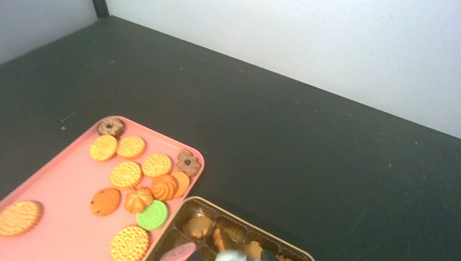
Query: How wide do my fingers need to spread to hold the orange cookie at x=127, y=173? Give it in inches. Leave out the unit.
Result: 1.8
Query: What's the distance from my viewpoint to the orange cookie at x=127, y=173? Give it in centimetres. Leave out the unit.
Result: 37.1
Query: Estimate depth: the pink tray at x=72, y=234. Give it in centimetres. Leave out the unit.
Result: 31.5
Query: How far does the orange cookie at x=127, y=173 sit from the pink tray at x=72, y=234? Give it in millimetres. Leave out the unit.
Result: 105
